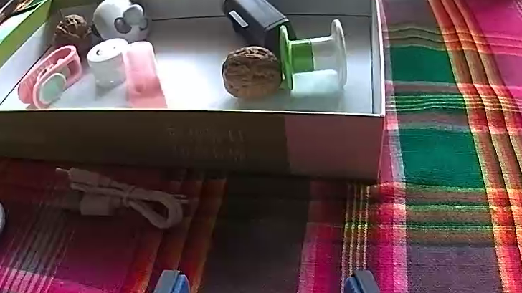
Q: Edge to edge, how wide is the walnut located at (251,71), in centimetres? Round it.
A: The walnut located at (251,71): about 3 cm.
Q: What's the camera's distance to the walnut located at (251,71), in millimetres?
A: It's roughly 211 mm from the lens.
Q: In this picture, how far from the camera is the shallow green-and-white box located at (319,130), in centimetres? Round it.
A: 17 cm.
